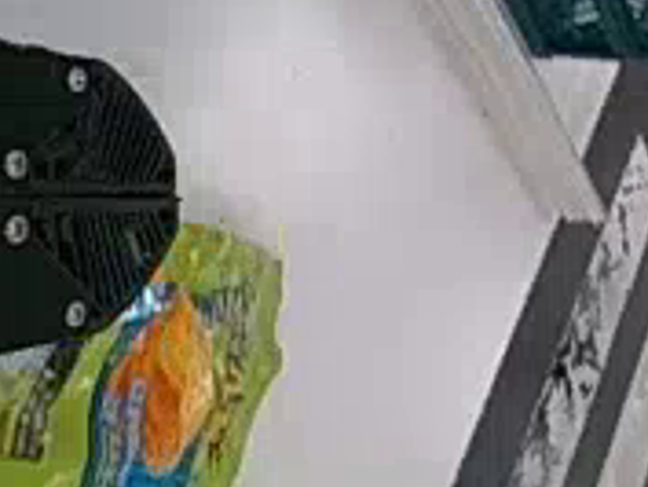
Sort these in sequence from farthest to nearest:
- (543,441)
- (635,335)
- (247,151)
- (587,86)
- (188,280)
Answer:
(635,335) > (543,441) > (587,86) > (247,151) > (188,280)

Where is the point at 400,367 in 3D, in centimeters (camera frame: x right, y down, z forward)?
(4.5, 7.1, 46.0)

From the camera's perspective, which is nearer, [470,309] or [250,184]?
[250,184]

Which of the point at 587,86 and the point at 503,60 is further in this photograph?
the point at 587,86

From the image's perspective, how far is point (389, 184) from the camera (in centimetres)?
42.5

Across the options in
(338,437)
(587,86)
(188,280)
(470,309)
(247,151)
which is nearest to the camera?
(188,280)

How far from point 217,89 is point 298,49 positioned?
5.0 cm

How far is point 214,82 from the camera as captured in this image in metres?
0.330

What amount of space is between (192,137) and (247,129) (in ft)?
0.096

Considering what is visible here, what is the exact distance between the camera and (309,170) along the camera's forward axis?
380 millimetres

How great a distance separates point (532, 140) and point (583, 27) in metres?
0.078

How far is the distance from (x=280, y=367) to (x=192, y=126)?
4.83 inches

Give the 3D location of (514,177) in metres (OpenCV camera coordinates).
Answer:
(0.129, -0.045, 0.524)

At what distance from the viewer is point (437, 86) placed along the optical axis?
0.444m

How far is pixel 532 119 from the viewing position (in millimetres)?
475

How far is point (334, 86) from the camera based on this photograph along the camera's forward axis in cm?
38.3

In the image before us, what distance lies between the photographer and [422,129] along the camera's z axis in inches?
17.33

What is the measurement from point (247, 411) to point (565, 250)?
213.1cm

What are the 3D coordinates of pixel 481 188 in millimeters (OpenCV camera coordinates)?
(100, -35, 494)

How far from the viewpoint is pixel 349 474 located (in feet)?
1.446

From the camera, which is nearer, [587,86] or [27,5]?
[27,5]

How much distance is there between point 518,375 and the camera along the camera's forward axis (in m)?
2.235

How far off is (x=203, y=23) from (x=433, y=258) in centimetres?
20.7
